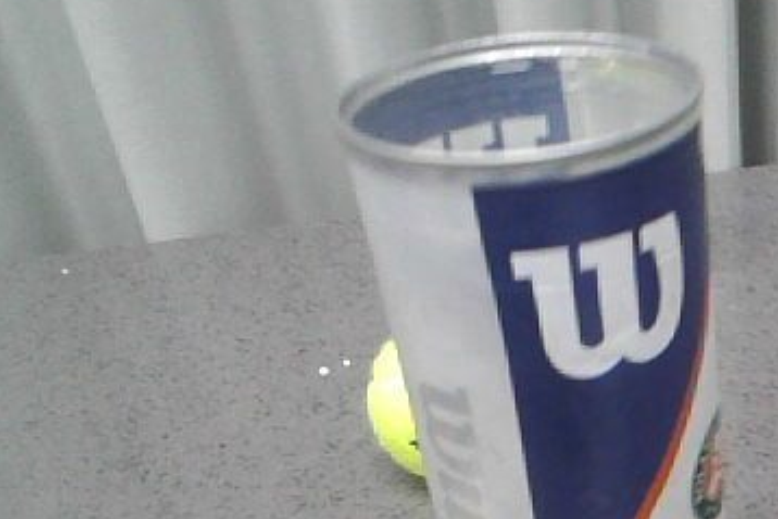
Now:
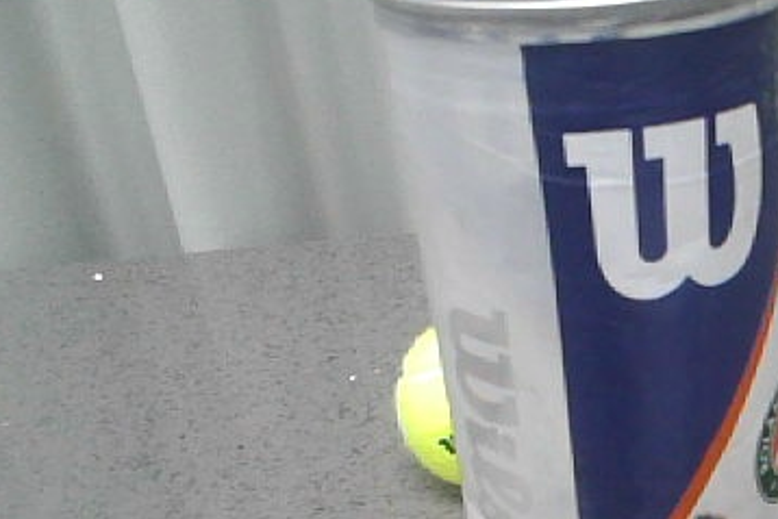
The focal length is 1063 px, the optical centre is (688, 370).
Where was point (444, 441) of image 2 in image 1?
[413, 443]
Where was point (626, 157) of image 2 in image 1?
[565, 268]
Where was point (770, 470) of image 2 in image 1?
[704, 499]
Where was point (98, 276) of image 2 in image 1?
[66, 271]
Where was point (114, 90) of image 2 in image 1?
[67, 86]
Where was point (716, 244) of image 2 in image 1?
[645, 328]
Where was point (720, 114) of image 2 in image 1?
[644, 226]
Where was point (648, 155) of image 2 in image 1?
[583, 265]
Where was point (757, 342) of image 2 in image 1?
[687, 401]
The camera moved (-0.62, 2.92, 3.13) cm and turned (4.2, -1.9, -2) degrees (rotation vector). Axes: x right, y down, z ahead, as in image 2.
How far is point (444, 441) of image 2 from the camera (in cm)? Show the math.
Match in image 1: (413, 443)
Lens distortion: small
Without the rotation = (413, 443) rotated by (-4.2, 1.9, 2) degrees = (445, 512)
Shift in y = 512 - 441 = 71 px
Pixels from centre = 512 - 370 = 142 px
Depth = (focal length × move down - pixels from centre × move ahead) / shift = (1063 × 2.92 - 142 × 3.13) / 71 = (3103.96 - 444.46) / 71 = 2659.5 / 71 = 37.5 cm
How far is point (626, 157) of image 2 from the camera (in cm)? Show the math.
Match in image 1: (565, 268)
Lens distortion: small
Without the rotation = (565, 268) rotated by (-4.2, 1.9, 2) degrees = (603, 343)
Shift in y = 343 - 157 = 186 px
Pixels from centre = 343 - 370 = -27 px
Depth = (focal length × move down - pixels from centre × move ahead) / shift = (1063 × 2.92 - (-27) × 3.13) / 186 = (3103.96 - (-84.51)) / 186 = 3188.47 / 186 = 17.1 cm
